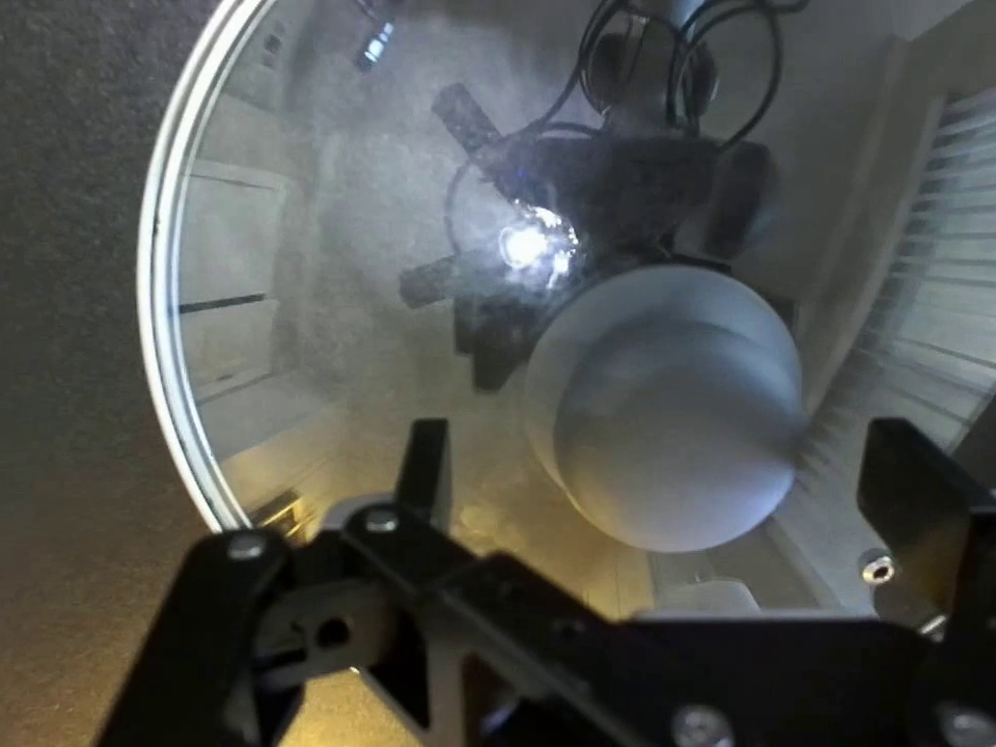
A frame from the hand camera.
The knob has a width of 2.3 inches.
